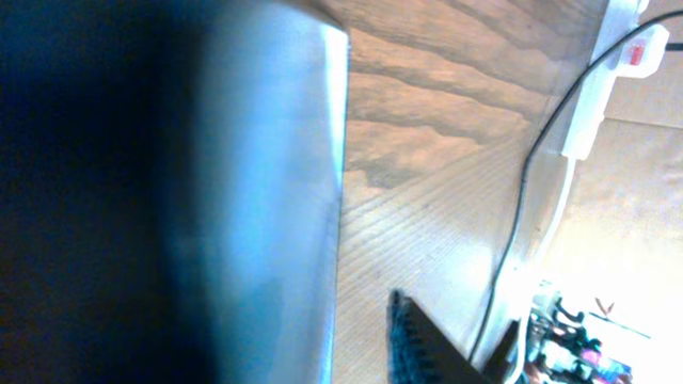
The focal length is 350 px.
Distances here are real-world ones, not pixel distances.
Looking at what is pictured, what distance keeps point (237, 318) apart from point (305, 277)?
0.022 metres

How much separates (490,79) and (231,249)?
0.149 m

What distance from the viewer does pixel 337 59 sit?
0.082 meters

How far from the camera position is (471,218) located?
0.212 meters

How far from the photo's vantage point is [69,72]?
0.152 ft

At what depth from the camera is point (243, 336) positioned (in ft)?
0.275

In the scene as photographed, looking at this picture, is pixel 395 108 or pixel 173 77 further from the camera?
pixel 395 108

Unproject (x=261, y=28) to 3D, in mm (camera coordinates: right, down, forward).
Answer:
(-15, -31, 65)

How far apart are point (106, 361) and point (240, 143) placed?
0.046 meters

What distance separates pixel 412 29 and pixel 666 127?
0.894 meters

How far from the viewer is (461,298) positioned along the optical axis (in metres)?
0.259

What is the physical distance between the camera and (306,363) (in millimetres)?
109

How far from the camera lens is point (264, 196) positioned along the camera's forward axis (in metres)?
0.077

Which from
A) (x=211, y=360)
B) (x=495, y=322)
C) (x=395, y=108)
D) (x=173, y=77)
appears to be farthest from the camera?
(x=495, y=322)

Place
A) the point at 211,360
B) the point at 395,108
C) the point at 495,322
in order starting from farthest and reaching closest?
the point at 495,322 > the point at 395,108 > the point at 211,360

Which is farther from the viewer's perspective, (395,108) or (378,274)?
(378,274)

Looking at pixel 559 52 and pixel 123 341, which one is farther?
pixel 559 52

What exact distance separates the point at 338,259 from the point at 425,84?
67mm

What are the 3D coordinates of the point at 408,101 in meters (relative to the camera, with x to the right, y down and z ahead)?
(0.021, -0.030, 0.115)

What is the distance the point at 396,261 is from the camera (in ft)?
0.485

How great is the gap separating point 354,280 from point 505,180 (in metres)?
0.175

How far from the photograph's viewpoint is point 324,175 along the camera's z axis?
0.091 metres

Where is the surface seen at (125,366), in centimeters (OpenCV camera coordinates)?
(-4.1, 3.2, 6.4)
